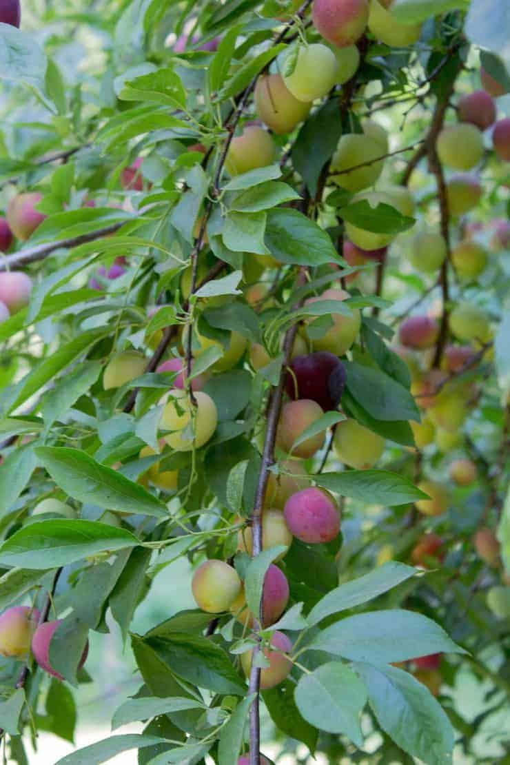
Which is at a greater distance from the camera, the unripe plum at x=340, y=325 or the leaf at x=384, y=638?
unripe plum
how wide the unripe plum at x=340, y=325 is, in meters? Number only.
0.028
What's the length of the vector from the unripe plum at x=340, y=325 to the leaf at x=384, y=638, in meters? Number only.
0.241
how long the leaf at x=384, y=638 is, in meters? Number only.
0.066
